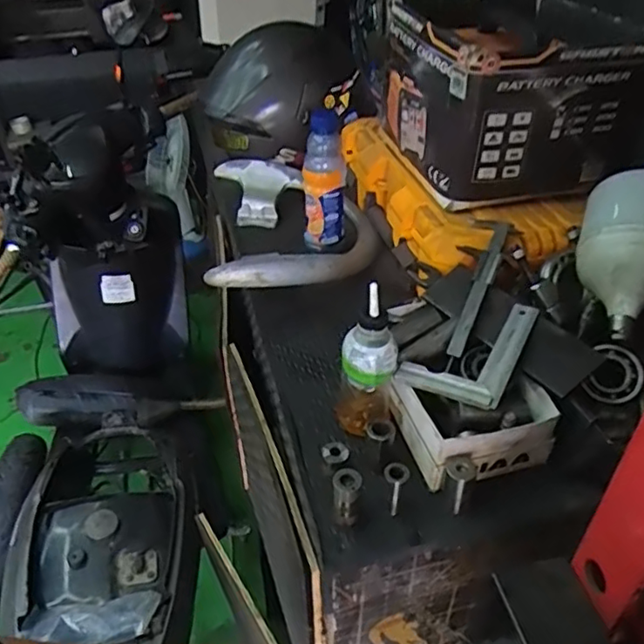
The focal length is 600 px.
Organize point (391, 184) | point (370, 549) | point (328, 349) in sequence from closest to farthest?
point (370, 549) → point (328, 349) → point (391, 184)

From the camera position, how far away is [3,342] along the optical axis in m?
2.26

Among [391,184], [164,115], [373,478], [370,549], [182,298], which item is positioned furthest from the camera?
[182,298]

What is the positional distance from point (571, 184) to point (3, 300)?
1.89m

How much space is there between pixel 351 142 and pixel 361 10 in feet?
2.19

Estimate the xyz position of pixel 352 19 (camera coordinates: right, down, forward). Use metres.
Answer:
(0.081, -0.799, 1.612)

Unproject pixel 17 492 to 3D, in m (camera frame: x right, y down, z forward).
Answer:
(-0.602, 0.338, 1.194)

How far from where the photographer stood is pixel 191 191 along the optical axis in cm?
243.3

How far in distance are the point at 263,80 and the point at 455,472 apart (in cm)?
78.5

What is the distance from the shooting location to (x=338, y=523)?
1.901 ft

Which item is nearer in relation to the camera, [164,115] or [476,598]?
[476,598]

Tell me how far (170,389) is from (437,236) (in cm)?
108.7

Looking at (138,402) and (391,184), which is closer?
(391,184)

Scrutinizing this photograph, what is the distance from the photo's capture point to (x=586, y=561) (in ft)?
1.28

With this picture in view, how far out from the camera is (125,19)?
145.2 centimetres

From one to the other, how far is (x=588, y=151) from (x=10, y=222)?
3.462 feet

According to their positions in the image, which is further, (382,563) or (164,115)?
(164,115)

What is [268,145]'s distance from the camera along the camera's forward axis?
1080mm

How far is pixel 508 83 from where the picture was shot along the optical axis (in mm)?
720

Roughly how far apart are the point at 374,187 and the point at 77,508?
29.58 inches

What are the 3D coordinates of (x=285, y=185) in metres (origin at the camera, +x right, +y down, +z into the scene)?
(-0.066, -0.245, 1.089)

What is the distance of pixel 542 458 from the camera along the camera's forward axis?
635 mm

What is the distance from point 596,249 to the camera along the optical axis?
0.69 meters
